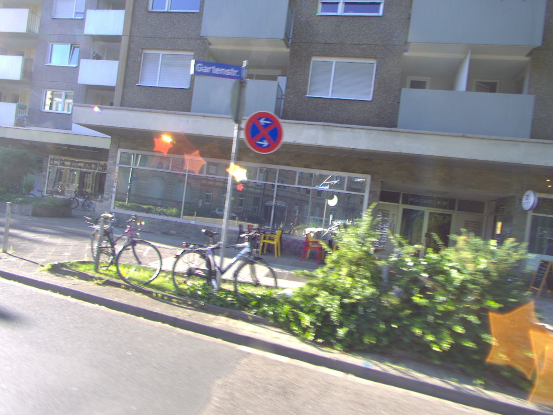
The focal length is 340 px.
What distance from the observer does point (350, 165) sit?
11.5m

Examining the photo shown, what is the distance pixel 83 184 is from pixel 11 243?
1752 cm

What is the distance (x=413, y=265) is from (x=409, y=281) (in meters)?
0.23

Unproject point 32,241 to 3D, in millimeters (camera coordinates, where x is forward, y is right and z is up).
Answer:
(8601, -5999, -810)

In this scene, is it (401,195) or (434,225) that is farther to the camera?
(434,225)

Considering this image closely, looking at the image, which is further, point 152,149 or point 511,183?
point 152,149

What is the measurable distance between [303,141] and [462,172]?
5.14m

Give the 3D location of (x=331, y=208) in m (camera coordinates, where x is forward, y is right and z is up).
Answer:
(11.60, 1.91, -0.04)

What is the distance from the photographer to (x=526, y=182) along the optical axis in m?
10.2

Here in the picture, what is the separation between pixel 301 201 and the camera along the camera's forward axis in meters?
11.9

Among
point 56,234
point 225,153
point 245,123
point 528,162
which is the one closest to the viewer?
point 245,123

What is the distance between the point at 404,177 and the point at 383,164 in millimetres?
790

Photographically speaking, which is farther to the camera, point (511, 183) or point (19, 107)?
point (19, 107)

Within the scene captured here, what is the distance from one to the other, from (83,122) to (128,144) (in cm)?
166

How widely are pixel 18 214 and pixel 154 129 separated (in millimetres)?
7055

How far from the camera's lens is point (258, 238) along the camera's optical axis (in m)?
10.8

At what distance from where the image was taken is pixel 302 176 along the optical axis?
11.9m

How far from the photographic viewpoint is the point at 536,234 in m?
10.7

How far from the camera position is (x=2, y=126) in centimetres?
2113

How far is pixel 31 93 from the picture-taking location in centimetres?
2163

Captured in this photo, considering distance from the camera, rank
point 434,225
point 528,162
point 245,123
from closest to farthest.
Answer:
point 245,123 < point 528,162 < point 434,225

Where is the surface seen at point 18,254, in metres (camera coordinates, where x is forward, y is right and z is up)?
(6.91, -5.08, -0.90)

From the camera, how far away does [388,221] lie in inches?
543
